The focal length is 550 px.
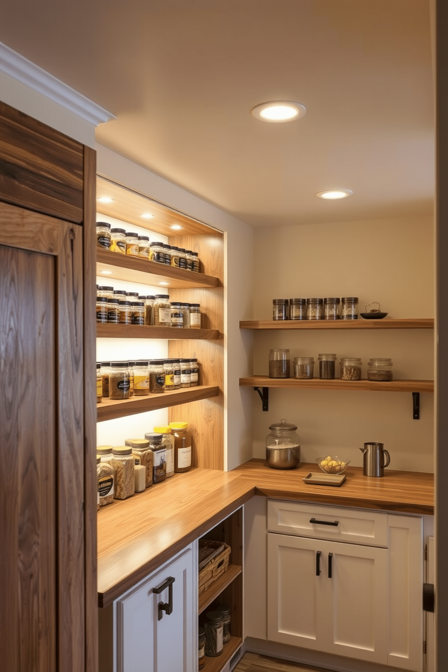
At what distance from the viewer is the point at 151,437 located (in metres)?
2.80

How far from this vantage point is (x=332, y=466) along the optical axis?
3090mm

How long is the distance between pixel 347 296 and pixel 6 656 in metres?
2.66

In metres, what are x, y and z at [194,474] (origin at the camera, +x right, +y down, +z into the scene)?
(-0.16, 0.77, 3.06)

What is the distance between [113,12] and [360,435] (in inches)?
108

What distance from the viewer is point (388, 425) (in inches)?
130

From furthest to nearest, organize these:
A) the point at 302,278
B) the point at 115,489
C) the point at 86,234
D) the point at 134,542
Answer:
the point at 302,278, the point at 115,489, the point at 134,542, the point at 86,234

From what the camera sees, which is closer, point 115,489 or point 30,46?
point 30,46

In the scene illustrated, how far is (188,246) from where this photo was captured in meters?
3.23

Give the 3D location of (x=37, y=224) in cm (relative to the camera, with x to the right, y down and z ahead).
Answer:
(-49, -29, 145)

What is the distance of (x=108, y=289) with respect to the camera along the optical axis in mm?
2266

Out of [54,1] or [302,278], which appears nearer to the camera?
[54,1]

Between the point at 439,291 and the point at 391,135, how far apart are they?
5.03ft

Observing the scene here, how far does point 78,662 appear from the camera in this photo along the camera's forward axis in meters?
1.58

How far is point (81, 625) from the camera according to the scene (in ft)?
5.24

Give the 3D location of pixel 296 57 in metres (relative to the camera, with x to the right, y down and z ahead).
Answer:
(0.18, -0.71, 1.41)

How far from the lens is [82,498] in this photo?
162cm

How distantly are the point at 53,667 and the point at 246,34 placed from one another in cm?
171

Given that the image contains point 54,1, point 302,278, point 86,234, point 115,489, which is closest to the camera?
point 54,1

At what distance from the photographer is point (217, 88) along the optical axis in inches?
62.1

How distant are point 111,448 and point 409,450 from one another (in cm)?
178

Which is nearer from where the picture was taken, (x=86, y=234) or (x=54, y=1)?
(x=54, y=1)

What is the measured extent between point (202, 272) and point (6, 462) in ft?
6.62
